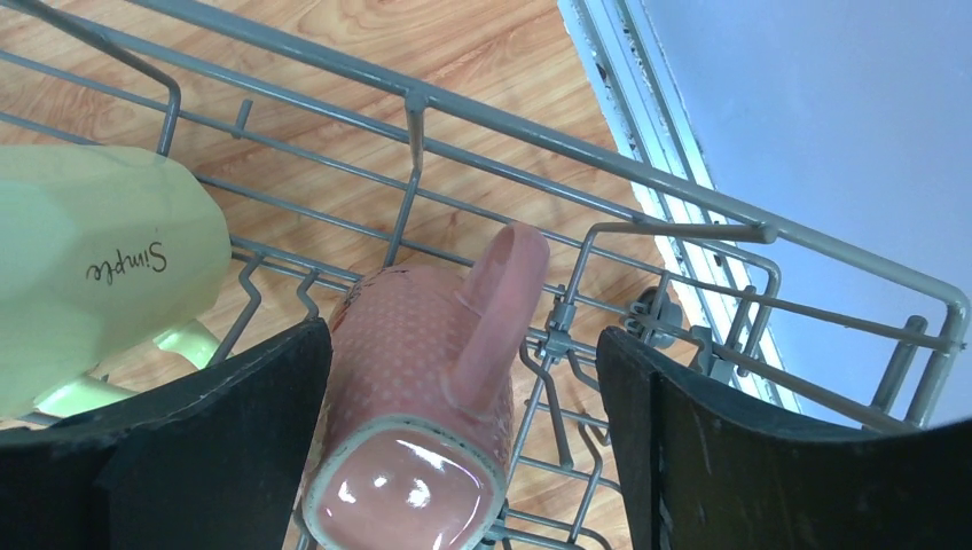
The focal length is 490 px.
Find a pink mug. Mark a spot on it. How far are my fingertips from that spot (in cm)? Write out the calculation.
Where the fingertips would meet: pixel (461, 331), depth ≈ 14.9 cm
Pink mug: pixel (409, 461), depth ≈ 12.4 cm
Ahead = object depth − fingertip depth = 12.4 − 14.9 = -2.5 cm
Right of the fingertips ≈ -1.2 cm
Down from the fingertips ≈ 3.0 cm
Total distance = √(ahead² + right² + down²) = √((-2.5)² + (-1.2)² + 3.0²) = 4.1 cm
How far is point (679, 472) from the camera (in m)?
0.086
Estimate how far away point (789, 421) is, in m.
0.074
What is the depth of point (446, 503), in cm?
12.9
